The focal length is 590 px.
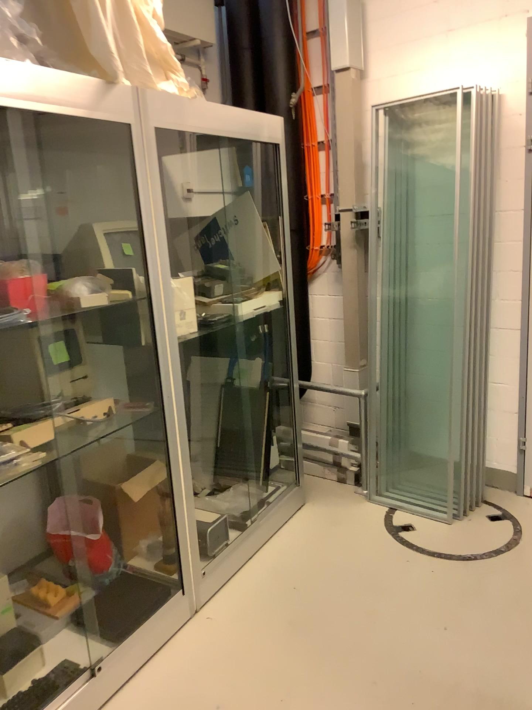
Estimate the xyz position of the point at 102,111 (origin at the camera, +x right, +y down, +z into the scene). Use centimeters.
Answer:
(-51, -74, 186)

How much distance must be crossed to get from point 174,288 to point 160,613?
128 cm

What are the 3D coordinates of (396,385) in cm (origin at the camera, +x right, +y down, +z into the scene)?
(74, 21, 331)

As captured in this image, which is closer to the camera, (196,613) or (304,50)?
(196,613)

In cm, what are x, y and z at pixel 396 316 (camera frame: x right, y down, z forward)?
(72, -17, 323)

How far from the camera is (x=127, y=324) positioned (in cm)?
238

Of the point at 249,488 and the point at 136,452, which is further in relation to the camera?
the point at 249,488

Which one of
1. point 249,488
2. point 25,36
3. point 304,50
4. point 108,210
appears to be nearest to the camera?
point 25,36

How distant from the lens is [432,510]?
3.06 metres

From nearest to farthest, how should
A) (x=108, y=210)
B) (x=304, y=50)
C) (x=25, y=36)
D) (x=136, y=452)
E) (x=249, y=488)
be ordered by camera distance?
(x=25, y=36) → (x=136, y=452) → (x=108, y=210) → (x=249, y=488) → (x=304, y=50)

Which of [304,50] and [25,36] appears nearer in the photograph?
[25,36]

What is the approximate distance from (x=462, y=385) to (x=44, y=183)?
2.21 metres

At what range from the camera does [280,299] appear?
3.03m

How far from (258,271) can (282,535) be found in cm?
130

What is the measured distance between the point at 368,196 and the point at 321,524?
5.83ft

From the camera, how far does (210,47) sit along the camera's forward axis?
133 inches

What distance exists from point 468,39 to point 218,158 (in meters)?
1.33

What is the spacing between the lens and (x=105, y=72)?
6.49 feet

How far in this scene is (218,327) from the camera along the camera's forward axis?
315 cm

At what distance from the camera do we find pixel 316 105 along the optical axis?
3.47 meters

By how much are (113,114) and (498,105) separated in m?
1.89

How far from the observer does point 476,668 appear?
199 cm

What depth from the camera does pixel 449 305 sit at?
309cm
